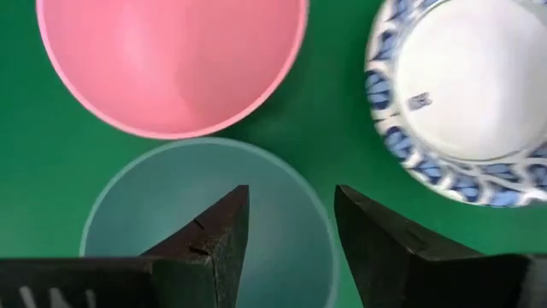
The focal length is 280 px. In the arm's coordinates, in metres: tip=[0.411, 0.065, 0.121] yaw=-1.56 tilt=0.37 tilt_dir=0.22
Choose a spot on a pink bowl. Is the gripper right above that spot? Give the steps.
Pink bowl: at (172, 65)
Going straight down, the gripper lands at: (297, 189)
Error right in the picture ≈ -0.096 m
Error up in the picture ≈ 0.088 m
Picture right, in the arm's axes = (cos(yaw), sin(yaw)) = (cos(-1.56), sin(-1.56)) = (0.011, -1.000)
Picture up, in the arm's axes = (-sin(yaw), cos(yaw)) = (1.000, 0.011)
Move = error right × picture right + error up × picture up = -0.096 × (0.011, -1.000) + 0.088 × (1.000, 0.011) = (0.087, 0.097) m
New position = tip + move = (0.411, 0.065) + (0.087, 0.097) = (0.498, 0.162) m
Length of the move = √(0.087² + 0.097²) = 0.130 m
Lined up (within 0.02 m)? 0.130 ≥ 0.02, so no
